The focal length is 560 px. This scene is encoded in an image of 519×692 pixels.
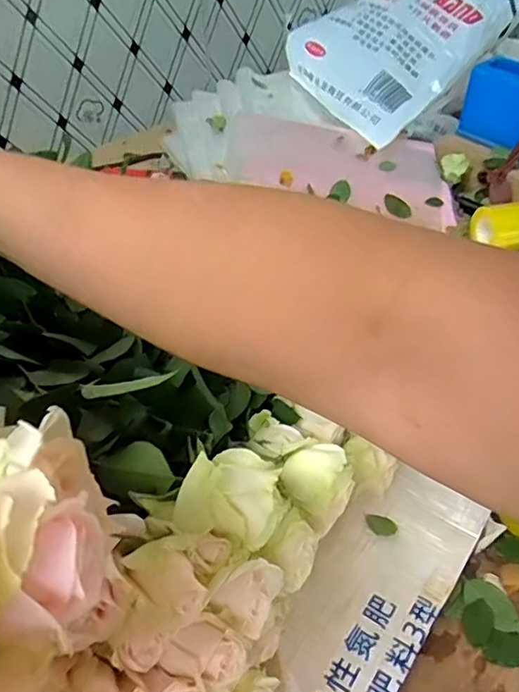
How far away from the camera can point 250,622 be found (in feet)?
0.953

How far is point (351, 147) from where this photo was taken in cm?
80.6

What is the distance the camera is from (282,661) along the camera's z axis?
0.372 m

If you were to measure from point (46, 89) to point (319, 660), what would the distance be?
1.074 m

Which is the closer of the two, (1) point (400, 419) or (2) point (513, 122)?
(1) point (400, 419)

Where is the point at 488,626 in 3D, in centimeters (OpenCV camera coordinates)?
(16.4, 20.1, 39.9)

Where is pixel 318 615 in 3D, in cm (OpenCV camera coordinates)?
(4.2, 19.2, 39.6)

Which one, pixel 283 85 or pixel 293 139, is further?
pixel 283 85

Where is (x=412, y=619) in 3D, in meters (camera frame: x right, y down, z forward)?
(0.106, 0.189, 0.386)

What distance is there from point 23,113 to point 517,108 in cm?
84.6

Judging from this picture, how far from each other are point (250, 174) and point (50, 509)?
68.9 centimetres

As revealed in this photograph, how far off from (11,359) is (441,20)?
796 mm

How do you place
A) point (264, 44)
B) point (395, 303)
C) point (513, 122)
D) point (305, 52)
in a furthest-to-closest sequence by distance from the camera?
1. point (264, 44)
2. point (305, 52)
3. point (513, 122)
4. point (395, 303)

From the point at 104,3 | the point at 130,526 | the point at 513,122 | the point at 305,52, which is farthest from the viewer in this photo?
the point at 104,3

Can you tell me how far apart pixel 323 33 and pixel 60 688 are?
94.4cm

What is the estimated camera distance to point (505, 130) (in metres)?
0.789

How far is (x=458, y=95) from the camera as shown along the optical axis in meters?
0.865

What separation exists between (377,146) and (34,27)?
2.172ft

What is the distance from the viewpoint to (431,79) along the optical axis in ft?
2.730

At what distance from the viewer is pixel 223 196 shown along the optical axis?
8.21 inches

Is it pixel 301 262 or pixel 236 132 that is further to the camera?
pixel 236 132

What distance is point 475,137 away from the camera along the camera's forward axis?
0.843m

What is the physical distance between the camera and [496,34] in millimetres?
880
